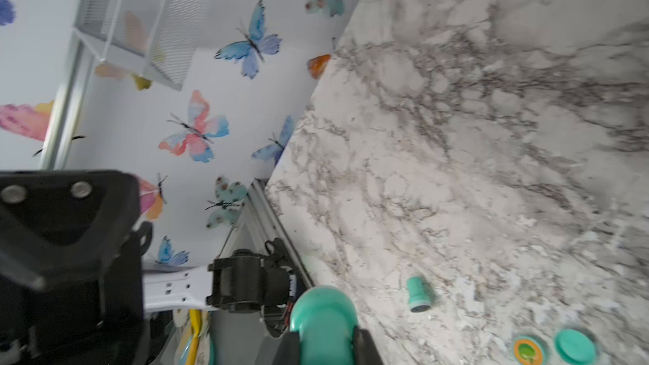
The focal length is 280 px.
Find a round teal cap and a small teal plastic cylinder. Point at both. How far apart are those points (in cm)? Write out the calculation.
Round teal cap: at (575, 348), depth ≈ 23.3 cm
Small teal plastic cylinder: at (323, 319), depth ≈ 9.3 cm
Offset in the image plane ≈ 23.2 cm
Depth offset = 23.3 - 9.3 = 14.0 cm
Total distance = √(offset in the image plane² + depth offset²) = √(23.2² + 14.0²) = 27.1 cm
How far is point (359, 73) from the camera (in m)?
0.514
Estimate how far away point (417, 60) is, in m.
0.420
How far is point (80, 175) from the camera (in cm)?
12.1
